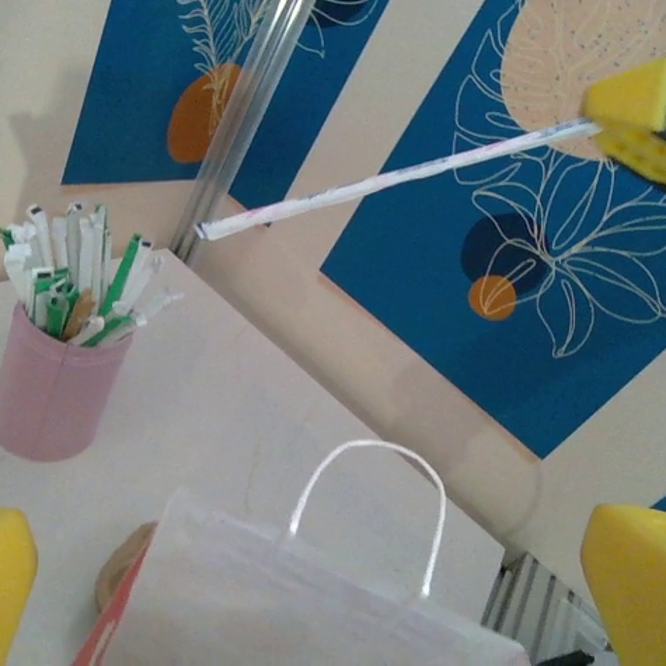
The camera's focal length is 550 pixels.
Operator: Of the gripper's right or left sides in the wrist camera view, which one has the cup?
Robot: Left.
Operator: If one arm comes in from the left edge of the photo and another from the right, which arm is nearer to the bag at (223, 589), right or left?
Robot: Left.
